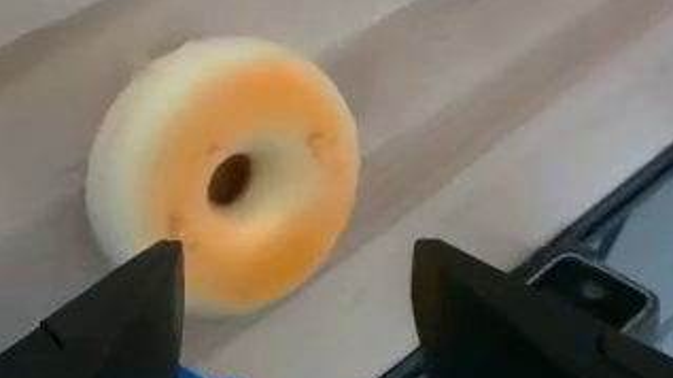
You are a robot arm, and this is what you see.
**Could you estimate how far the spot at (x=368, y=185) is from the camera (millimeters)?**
253 mm

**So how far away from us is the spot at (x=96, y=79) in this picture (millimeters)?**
179 mm

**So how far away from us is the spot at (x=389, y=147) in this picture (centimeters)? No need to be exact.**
25 cm

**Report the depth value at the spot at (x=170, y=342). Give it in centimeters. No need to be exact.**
9 cm

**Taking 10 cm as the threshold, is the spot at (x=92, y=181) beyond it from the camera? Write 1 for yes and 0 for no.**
1

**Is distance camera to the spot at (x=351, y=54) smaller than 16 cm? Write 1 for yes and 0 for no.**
0

